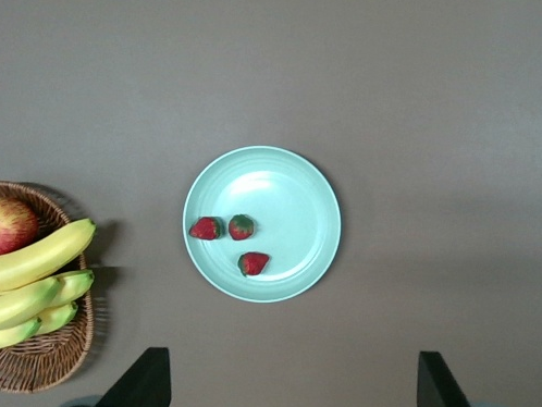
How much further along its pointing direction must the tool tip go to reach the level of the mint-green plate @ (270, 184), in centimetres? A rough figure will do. 39 centimetres.
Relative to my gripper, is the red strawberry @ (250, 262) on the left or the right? Left.
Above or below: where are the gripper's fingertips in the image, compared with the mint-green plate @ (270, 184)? Below.
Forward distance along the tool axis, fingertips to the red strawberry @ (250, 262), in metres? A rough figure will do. 0.37 metres.
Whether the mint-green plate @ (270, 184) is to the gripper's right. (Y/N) N.
